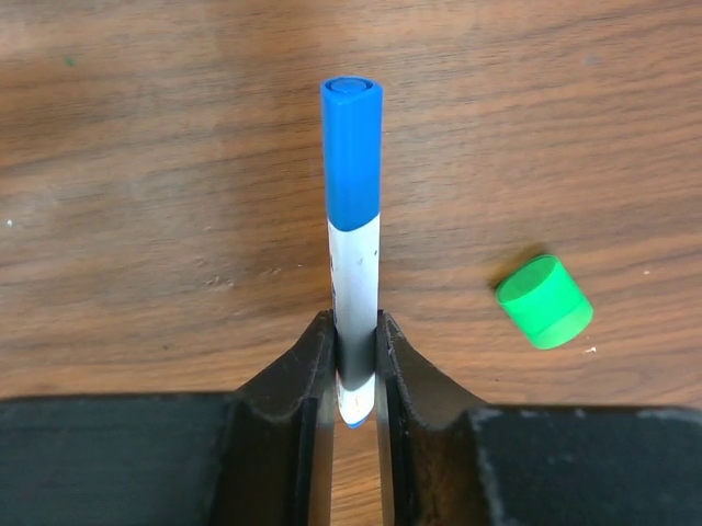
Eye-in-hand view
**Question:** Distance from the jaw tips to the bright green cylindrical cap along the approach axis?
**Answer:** 0.9 cm

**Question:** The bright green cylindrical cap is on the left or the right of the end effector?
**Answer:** Right

